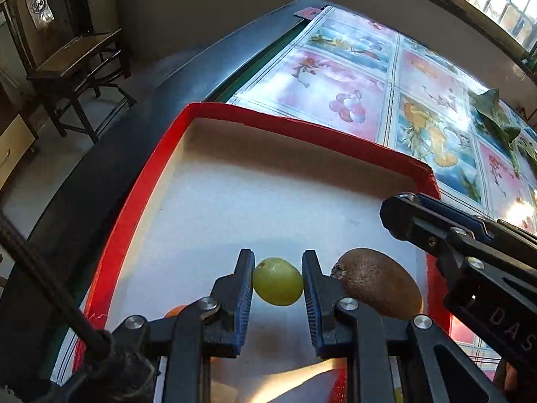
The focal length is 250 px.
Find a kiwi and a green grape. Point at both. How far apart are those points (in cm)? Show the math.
Kiwi: pixel (373, 279), depth ~ 10.4 cm
Green grape: pixel (277, 281), depth ~ 10.2 cm
Gap in the image plane ~ 4.5 cm
Depth gap = 10.4 - 10.2 = 0.2 cm
Total distance = sqrt(gap in the image plane**2 + depth gap**2) = sqrt(4.5**2 + 0.2**2) = 4.5 cm
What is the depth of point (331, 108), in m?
0.228
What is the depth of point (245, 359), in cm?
11.0
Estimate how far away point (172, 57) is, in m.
0.703
